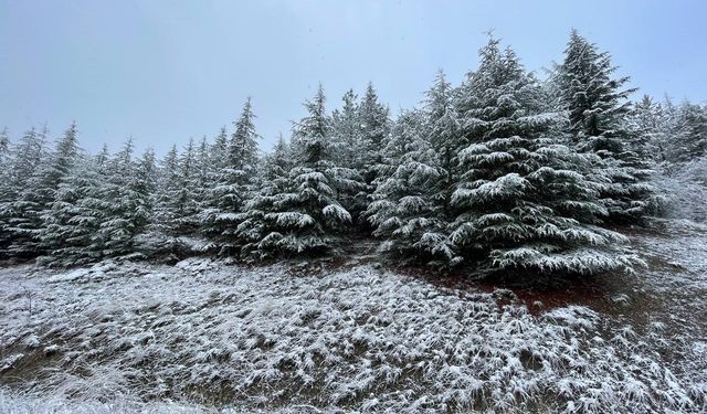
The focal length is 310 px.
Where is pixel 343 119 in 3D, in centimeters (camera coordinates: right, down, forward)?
(-60, -500, 1747)

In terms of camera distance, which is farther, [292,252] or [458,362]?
[292,252]

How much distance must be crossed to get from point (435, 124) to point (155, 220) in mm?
13428

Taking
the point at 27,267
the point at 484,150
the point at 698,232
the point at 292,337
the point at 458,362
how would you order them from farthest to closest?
the point at 27,267, the point at 698,232, the point at 484,150, the point at 292,337, the point at 458,362

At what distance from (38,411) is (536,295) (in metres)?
9.64

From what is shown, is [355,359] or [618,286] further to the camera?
[618,286]

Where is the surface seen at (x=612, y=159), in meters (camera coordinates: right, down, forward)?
(10.12, -1.86, 11.92)

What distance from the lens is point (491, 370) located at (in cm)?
533

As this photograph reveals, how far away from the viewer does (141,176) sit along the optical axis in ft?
49.3

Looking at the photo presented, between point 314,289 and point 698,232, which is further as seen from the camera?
point 698,232

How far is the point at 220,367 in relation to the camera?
6043 millimetres

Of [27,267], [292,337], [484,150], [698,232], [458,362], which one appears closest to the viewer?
[458,362]

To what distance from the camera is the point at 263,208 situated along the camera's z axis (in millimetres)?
12023

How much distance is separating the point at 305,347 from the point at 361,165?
1027 cm

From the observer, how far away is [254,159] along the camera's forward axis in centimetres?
1493

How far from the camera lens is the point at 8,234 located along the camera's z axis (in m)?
18.0

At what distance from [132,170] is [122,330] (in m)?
10.5

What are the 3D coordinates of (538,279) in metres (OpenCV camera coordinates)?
(4.65, 1.83, 7.67)

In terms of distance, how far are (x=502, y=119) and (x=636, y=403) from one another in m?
6.67

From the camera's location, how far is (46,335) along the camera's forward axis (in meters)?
7.74

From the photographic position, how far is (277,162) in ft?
41.7

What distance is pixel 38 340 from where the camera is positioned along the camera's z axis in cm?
748

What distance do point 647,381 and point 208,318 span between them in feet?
29.5
